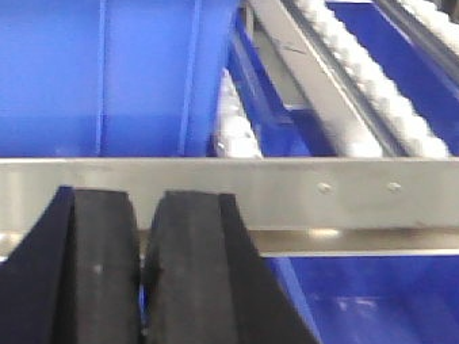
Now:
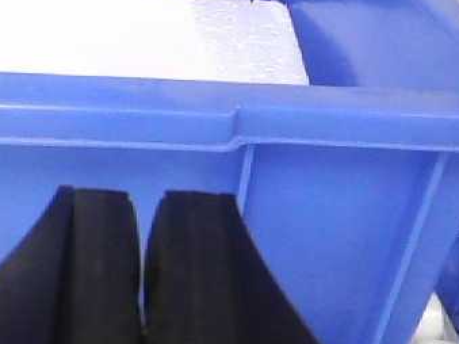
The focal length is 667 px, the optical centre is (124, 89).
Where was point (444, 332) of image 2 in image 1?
[244, 133]
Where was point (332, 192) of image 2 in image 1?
[152, 22]
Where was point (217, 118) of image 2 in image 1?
out of view
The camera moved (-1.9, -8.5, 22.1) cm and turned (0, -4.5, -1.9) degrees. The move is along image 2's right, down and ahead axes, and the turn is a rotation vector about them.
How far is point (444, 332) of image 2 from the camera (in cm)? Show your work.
Same point in image 1: (244, 133)
Lens distortion: small
Corrected for the turn = (244, 133) rotated by (0, 4.5, 1.9) degrees = (297, 139)
Disparity in y = 139 - 332 = -193 px
Pixels from centre = 139 - 89 = 50 px
Depth = (focal length * move down - pixels from centre * move ahead) / disparity = (667 * (-8.5) - 50 * 22.1) / (-193) = (-5669.5 - 1105) / (-193) = -6774.5 / (-193) = 35.1 cm
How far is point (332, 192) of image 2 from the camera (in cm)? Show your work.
Same point in image 1: (152, 22)
Lens distortion: small
Corrected for the turn = (152, 22) rotated by (0, 4.5, 1.9) degrees = (207, 23)
Disparity in y = 23 - 192 = -169 px
Pixels from centre = 23 - 89 = -66 px
Depth = (focal length * move down - pixels from centre * move ahead) / disparity = (667 * (-8.5) - (-66) * 22.1) / (-169) = (-5669.5 - (-1458.6)) / (-169) = -4210.9 / (-169) = 24.9 cm
